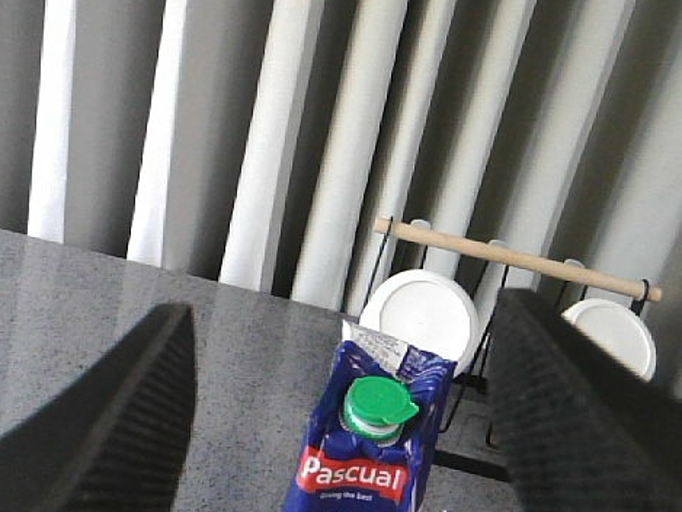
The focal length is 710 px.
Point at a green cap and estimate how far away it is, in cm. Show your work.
Pixel: (377, 403)
Edge pixels: (345, 397), (408, 418)
Size in pixels = √((408 - 345)² + (418 - 397)²) = 66 px
True size ≈ 3.2 cm
Depth = focal length × true size / size in pixels = 710 × 3.2 / 66 = 34.4 cm
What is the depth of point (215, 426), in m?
0.590
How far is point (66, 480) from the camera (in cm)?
6.9
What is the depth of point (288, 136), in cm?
76.0
